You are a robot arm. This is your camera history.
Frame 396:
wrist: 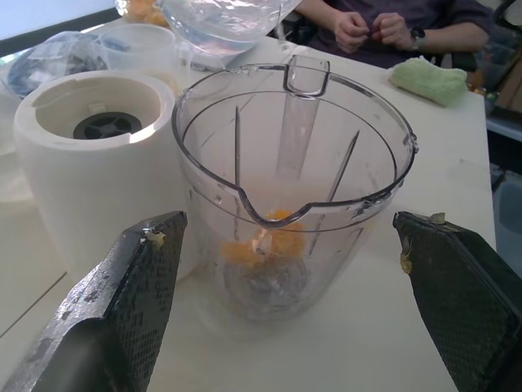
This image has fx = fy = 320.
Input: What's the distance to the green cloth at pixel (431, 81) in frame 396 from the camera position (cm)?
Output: 57.9 centimetres
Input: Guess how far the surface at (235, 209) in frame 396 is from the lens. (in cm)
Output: 13.8 centimetres
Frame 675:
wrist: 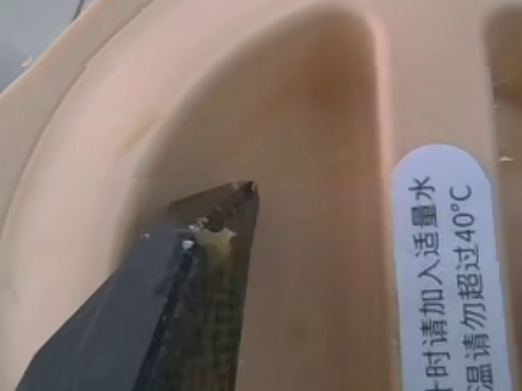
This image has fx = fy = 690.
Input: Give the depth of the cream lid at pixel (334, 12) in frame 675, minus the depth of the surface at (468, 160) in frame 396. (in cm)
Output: -36.6 centimetres
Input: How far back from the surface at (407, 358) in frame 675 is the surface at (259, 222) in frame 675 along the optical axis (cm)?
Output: 3.9 centimetres
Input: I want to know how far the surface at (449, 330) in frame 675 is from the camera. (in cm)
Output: 8.2 centimetres
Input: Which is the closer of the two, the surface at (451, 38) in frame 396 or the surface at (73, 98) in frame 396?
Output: the surface at (73, 98) in frame 396
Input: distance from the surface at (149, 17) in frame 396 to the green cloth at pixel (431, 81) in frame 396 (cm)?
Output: 58.4 centimetres
